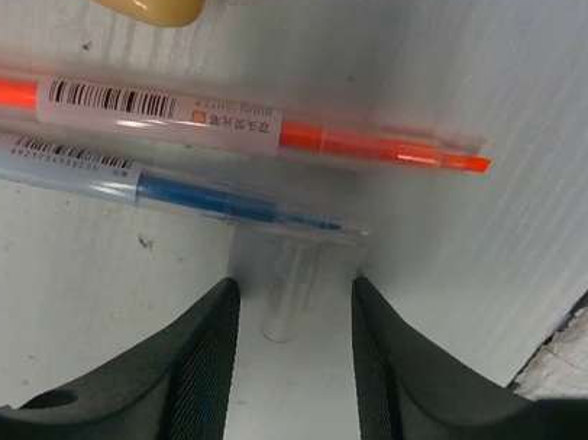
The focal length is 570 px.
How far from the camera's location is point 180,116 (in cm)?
11.3

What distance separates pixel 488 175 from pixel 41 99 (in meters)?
0.095

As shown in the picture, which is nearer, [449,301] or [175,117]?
[175,117]

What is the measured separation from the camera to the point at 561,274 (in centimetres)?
14.2

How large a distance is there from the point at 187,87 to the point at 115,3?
2.8 cm

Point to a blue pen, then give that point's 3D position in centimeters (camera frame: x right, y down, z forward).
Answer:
(78, 164), at (-4.6, -1.2, 12.3)

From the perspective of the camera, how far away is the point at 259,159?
0.126m

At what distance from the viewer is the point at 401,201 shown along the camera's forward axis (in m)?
0.131

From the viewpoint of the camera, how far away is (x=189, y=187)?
0.127 m

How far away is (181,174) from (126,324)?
0.056m

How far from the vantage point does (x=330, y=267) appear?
0.474 feet

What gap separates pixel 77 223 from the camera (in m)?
0.140

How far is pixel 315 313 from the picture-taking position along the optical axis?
155 millimetres

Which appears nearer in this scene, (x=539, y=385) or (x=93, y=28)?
(x=93, y=28)

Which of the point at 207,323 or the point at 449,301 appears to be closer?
the point at 207,323

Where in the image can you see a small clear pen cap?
(281, 309)

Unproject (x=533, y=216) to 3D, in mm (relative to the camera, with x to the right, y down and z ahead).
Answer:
(57, -1, 131)

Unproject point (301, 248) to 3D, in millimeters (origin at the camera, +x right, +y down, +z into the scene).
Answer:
(2, 7, 141)

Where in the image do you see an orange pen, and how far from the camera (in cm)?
[165,113], 11.3 cm
